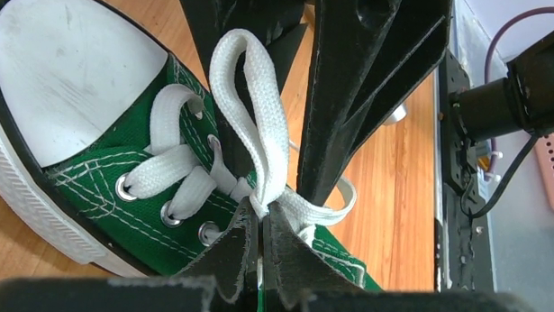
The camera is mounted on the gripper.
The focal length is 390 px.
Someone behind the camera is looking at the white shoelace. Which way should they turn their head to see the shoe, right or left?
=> left
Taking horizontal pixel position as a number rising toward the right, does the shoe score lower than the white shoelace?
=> yes
